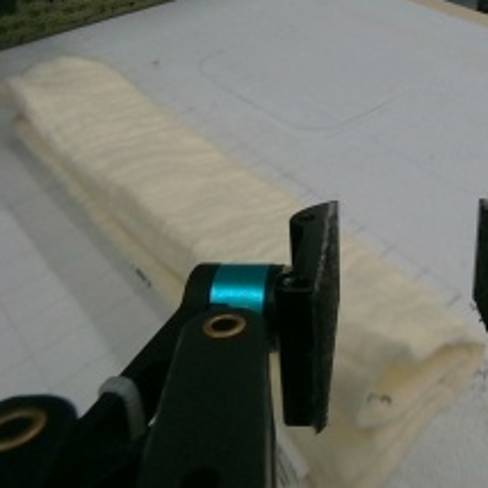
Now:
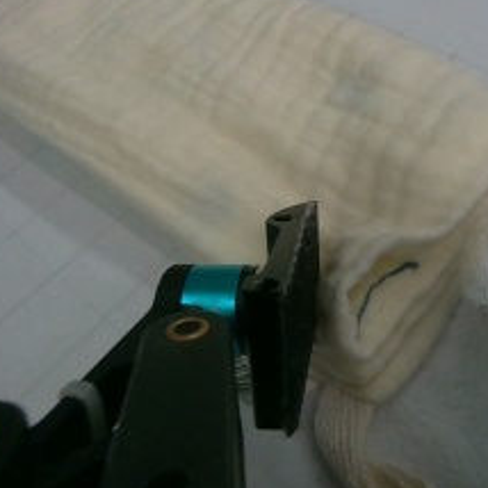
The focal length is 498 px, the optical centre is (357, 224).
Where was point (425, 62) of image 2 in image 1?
[401, 276]
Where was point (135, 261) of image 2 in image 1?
hidden
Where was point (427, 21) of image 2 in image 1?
[412, 241]
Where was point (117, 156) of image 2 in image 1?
hidden
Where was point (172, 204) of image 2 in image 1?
hidden
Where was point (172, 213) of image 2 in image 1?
hidden
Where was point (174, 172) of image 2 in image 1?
hidden
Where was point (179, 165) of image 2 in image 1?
hidden
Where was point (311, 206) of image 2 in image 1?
on the gripper
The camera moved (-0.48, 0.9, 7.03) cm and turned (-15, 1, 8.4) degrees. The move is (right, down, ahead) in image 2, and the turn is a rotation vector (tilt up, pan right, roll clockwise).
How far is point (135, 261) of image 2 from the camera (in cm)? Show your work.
Match in image 1: hidden, so can't triangulate
Estimated depth: about 12.0 cm
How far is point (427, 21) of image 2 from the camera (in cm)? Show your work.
Match in image 1: (412, 241)
Lens distortion: small
With the camera's turn undone = (412, 241) rotated by (15, -1, -8.4) degrees = (397, 101)
Disparity in y = 101 - 21 = 80 px
Pixels from centre = 101 - 224 = -123 px
Depth = (focal length * move down - pixels from centre * move ahead) / disparity = (498 * 0.9 - (-123) * 7.03) / 80 = (448.2 - (-864.69)) / 80 = 1312.89 / 80 = 16.4 cm
